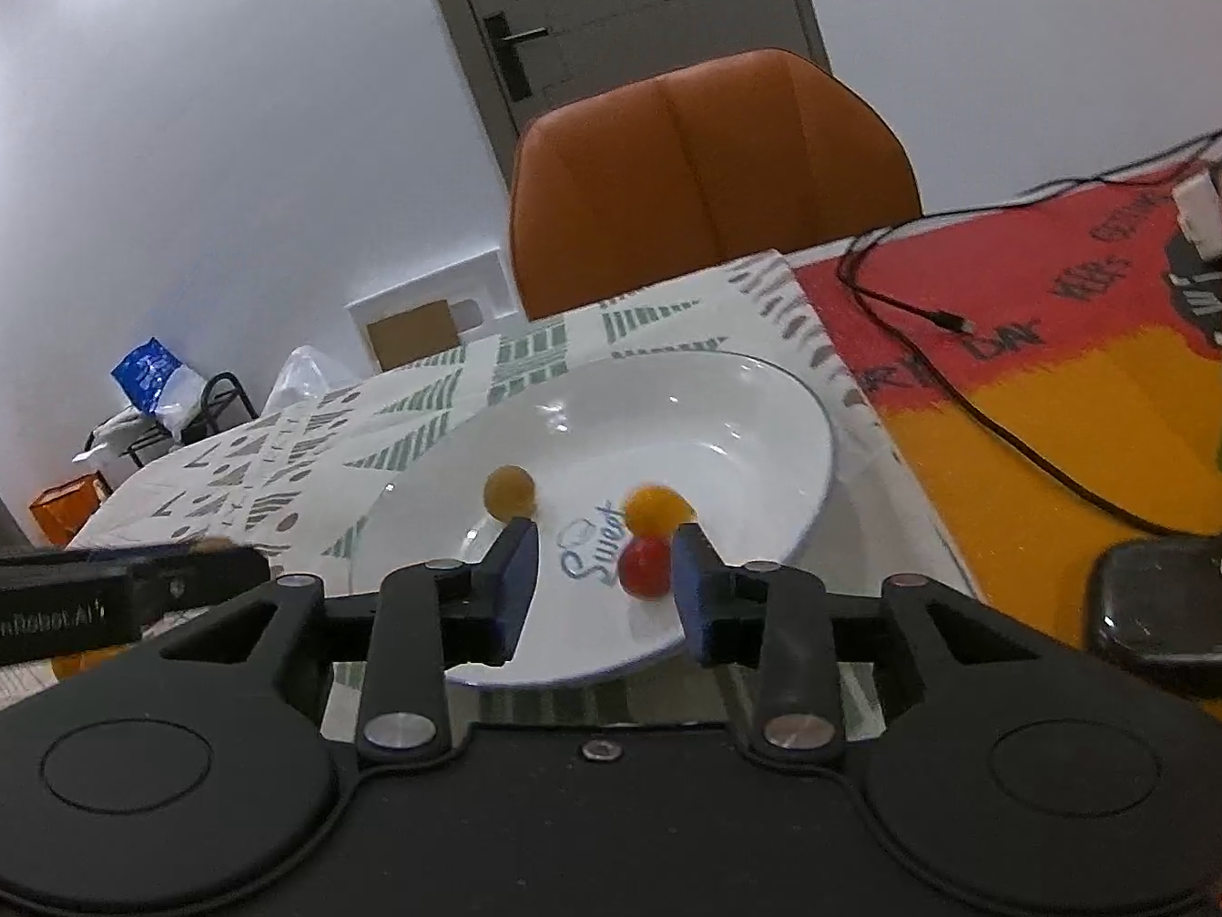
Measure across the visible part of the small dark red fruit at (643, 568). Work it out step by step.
Real span ≈ 2.3 cm
Opposite edges: (643, 536), (643, 597)
Apparent span = 597 - 536 = 61 px
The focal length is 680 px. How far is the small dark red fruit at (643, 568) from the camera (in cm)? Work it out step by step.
Depth = focal length · real span / apparent span = 680 · 2.3 / 61 = 25.6 cm
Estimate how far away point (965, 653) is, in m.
0.072
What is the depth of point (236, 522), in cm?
40.2
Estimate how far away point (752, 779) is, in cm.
5.0
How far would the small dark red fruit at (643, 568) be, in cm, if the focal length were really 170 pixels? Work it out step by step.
Depth = focal length · real span / apparent span = 170 · 2.3 / 61 = 6.4 cm
